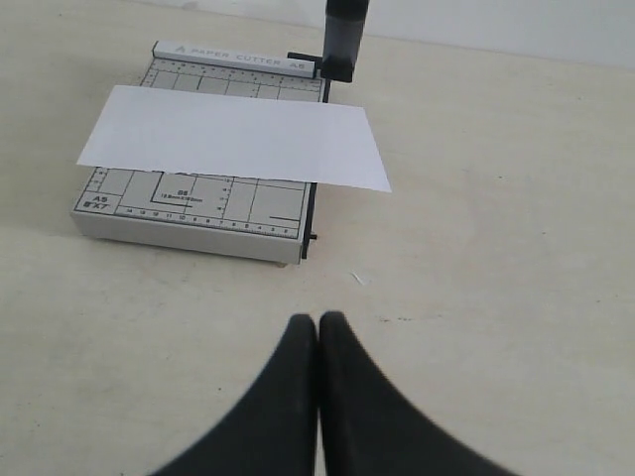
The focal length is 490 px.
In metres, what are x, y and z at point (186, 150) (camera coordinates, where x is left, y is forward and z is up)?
(0.112, 0.423, 0.058)

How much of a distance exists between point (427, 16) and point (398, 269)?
1.149 feet

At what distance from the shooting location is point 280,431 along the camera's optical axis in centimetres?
7.0

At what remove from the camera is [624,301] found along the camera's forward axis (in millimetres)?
403

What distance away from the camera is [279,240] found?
37.2 cm

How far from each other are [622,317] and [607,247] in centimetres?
7.1

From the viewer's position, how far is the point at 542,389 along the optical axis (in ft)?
1.159

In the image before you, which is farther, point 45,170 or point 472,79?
point 472,79

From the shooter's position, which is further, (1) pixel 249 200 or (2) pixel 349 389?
(1) pixel 249 200

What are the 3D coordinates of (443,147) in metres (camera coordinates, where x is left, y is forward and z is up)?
(-0.131, 0.504, 0.072)

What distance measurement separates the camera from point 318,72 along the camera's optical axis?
1.654 ft

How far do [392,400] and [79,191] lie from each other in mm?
369

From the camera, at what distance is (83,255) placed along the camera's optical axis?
394mm

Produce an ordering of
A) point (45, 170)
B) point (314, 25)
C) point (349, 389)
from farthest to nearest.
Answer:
point (314, 25), point (45, 170), point (349, 389)

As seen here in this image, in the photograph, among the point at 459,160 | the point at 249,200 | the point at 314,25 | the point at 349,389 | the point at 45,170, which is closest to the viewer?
the point at 349,389

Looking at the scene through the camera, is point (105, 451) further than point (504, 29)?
No

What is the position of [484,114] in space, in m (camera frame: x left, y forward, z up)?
(-0.186, 0.543, 0.113)

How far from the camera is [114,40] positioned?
0.579 meters

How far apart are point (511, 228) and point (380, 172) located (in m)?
0.130

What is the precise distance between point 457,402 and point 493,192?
210 mm

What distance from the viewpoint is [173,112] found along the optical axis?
0.453 m

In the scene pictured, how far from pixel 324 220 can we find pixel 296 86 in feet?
0.484

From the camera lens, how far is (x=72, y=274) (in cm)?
38.3
